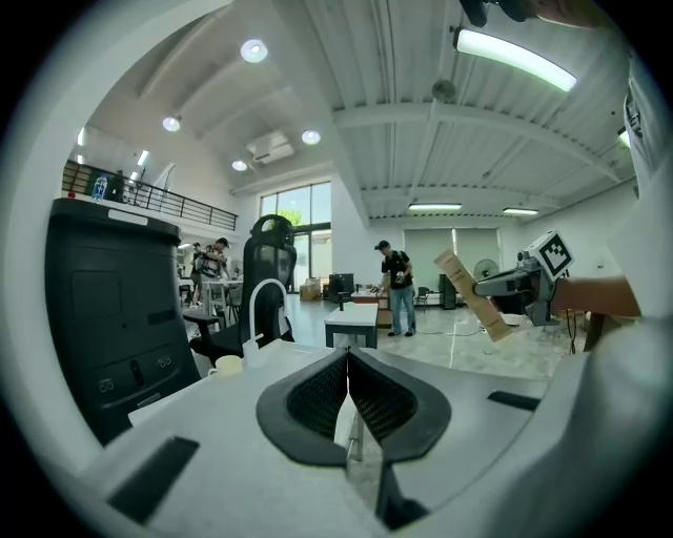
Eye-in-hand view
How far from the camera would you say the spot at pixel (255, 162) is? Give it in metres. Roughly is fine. Roughly 5.0 metres from the viewpoint.
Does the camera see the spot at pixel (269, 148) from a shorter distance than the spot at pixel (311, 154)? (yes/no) Yes.
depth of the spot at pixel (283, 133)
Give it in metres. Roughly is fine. Around 3.9 metres.
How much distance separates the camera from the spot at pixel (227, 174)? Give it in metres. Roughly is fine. That's 5.1 metres.
